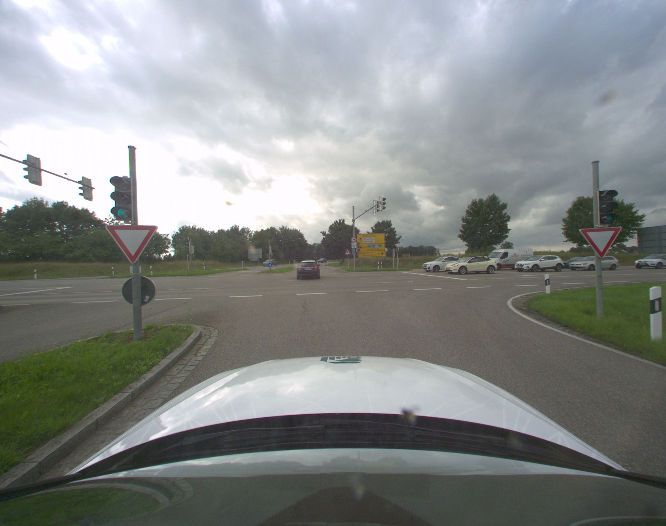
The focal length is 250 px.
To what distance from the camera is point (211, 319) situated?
22.2 feet

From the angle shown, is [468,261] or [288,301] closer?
[288,301]

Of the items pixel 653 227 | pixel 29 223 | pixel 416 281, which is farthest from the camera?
pixel 29 223

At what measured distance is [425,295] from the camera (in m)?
10.4

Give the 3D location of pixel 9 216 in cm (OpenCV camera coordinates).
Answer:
(-5791, -783, 4403)

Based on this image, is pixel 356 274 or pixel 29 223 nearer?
pixel 356 274

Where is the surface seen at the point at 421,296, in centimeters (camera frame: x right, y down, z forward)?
(344, 142, 1031)

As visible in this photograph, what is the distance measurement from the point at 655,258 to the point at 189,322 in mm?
41730

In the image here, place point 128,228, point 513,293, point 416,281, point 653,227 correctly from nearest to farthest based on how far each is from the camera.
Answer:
point 128,228
point 513,293
point 416,281
point 653,227

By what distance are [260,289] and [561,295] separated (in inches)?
510

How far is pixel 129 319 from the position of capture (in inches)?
280

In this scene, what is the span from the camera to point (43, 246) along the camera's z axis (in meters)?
40.6

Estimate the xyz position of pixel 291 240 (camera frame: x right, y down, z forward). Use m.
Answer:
(-14.60, -6.67, 78.48)

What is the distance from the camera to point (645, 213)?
37.2 metres

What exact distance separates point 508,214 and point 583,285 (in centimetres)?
3148

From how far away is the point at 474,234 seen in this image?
40008 mm

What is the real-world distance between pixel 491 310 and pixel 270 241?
2522 inches

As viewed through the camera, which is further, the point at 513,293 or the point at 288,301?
the point at 513,293

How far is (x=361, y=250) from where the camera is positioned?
29.8 m

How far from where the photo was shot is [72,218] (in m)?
47.6

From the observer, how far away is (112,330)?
5914 millimetres

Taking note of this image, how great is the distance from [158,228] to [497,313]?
8636 mm

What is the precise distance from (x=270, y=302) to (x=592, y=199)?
55.7 m
